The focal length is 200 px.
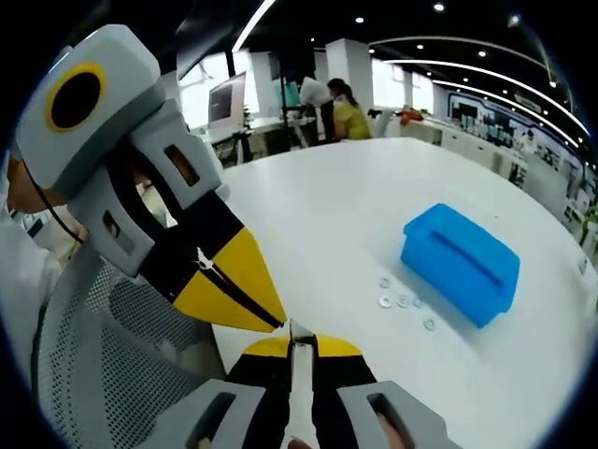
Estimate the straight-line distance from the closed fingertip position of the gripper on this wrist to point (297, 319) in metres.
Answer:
0.075

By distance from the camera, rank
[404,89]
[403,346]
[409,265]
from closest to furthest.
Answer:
[403,346] < [409,265] < [404,89]

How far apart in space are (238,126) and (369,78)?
165.31 inches

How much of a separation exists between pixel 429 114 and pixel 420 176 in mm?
5552

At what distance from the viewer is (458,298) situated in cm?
16.8

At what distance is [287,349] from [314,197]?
1.125 ft

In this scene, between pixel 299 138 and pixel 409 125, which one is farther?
pixel 409 125

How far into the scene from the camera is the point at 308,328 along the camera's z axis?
0.187 m

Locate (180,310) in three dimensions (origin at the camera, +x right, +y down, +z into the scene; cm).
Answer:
(-5.1, 3.0, 6.8)

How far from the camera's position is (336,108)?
1.535 meters

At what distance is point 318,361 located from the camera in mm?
74

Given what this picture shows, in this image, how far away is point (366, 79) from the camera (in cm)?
301.0

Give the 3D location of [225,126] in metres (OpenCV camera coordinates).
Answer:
(-0.319, -0.468, 0.688)

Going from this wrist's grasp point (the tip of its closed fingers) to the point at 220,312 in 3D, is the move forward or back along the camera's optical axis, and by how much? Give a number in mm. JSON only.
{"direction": "back", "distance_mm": 52}

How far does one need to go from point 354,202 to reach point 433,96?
21.285 ft

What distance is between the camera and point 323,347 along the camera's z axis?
3.39 inches

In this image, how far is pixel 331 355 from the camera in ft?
0.256

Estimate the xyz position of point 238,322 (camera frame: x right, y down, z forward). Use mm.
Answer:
(-27, 36, 77)

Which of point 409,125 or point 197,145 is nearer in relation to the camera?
point 197,145

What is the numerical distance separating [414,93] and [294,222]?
6311mm

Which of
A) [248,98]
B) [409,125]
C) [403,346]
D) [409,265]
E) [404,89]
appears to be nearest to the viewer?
[403,346]

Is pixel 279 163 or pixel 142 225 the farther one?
pixel 279 163

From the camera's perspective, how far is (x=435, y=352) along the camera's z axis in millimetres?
141

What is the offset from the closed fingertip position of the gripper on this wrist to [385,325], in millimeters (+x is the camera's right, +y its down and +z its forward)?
(83, 29, 52)

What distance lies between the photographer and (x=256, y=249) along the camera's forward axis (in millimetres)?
80

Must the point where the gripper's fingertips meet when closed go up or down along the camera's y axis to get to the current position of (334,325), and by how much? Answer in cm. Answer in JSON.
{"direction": "down", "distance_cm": 2.8}

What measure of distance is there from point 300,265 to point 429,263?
0.537ft
